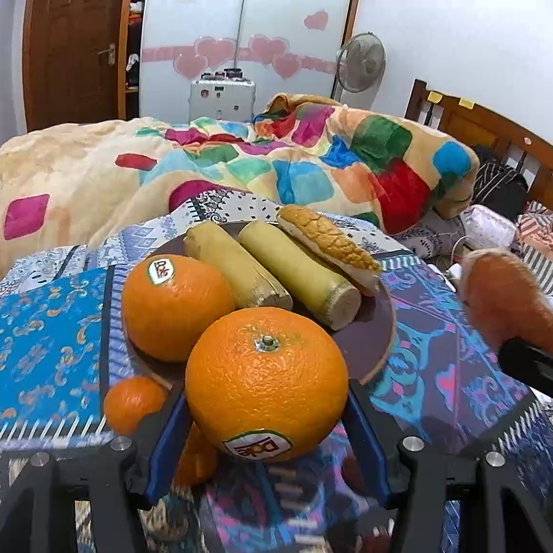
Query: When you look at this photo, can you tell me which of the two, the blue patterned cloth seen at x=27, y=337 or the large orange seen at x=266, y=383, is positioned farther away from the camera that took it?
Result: The blue patterned cloth.
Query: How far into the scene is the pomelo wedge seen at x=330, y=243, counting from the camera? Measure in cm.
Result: 19.3 cm.
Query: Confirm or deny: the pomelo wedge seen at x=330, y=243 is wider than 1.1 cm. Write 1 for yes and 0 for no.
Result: 1
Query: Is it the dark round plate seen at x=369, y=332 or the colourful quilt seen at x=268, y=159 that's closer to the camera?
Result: The dark round plate.
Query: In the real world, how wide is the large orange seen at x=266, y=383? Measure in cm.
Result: 5.7 cm.
